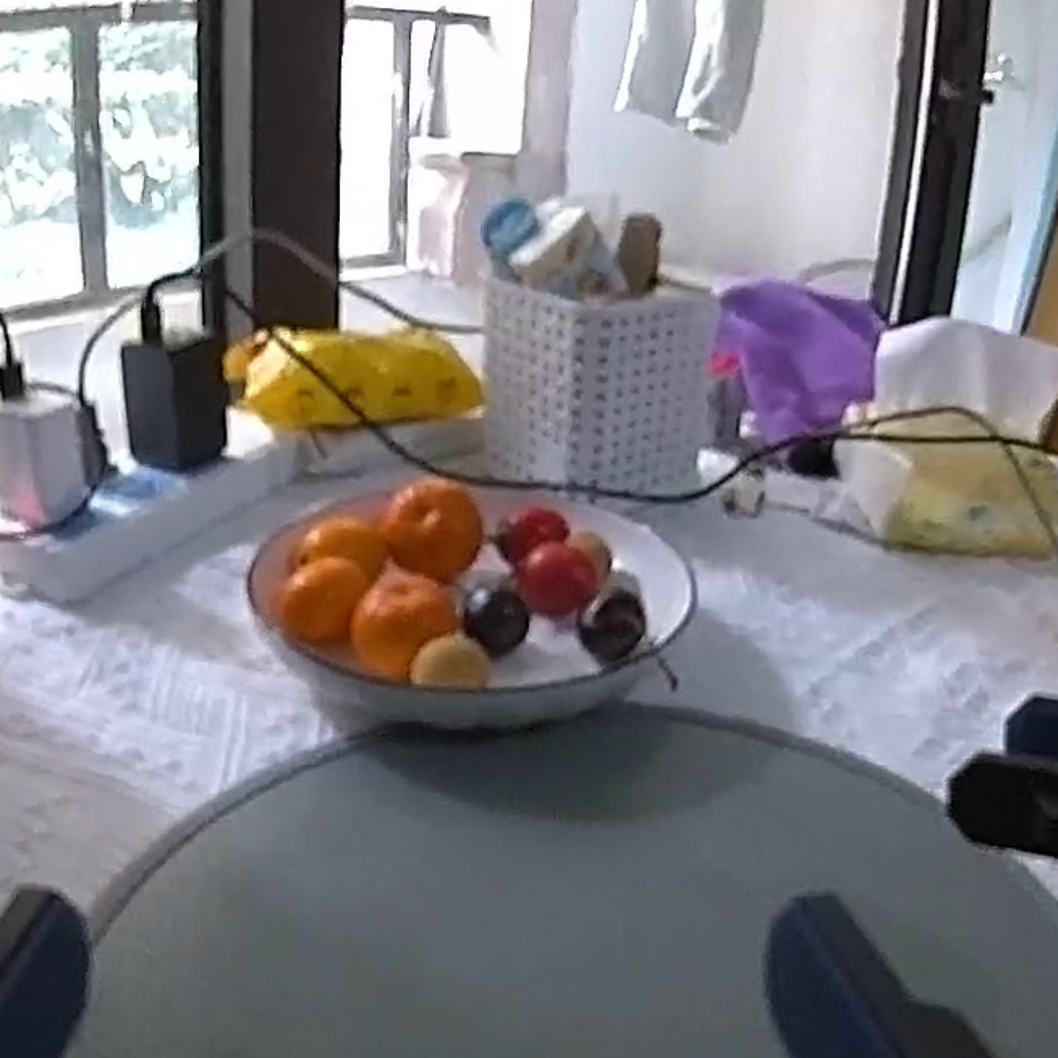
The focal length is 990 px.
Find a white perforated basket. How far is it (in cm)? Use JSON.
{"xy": [600, 400], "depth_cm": 46.6}
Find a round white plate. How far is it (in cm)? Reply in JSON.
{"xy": [547, 699], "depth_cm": 32.2}
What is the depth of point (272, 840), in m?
0.30
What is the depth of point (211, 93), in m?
0.53
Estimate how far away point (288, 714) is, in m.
0.36
